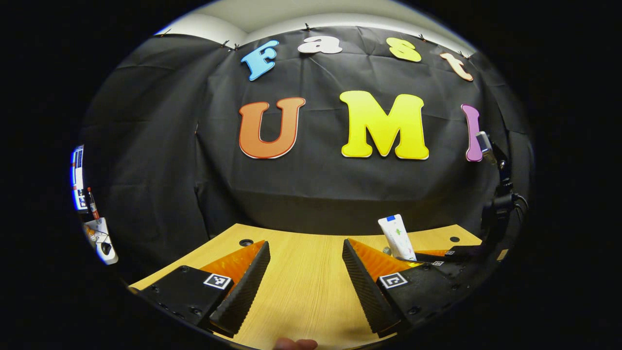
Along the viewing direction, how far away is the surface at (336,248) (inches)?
17.7 in.
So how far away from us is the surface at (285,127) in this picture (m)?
0.532 m.
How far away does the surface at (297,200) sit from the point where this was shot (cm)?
53.7 cm.
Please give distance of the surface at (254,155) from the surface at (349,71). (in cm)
54.0 cm.
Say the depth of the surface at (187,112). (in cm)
48.0 cm.
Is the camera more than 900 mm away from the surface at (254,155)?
No.
